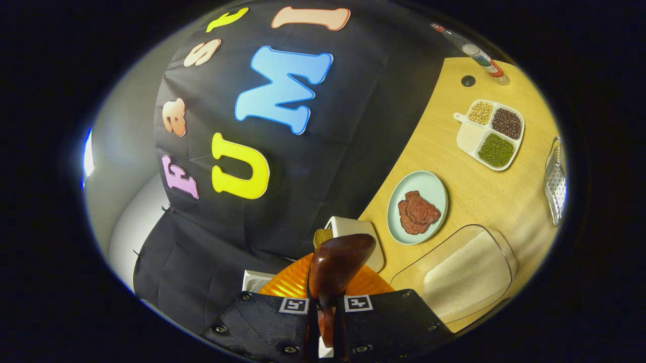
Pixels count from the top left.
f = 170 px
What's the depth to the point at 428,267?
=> 10.5 in.
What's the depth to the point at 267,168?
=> 23.2 in.
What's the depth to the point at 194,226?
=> 28.5 in.
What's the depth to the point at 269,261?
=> 31.9 in.
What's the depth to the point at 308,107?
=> 18.2 in.
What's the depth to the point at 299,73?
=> 15.4 in.
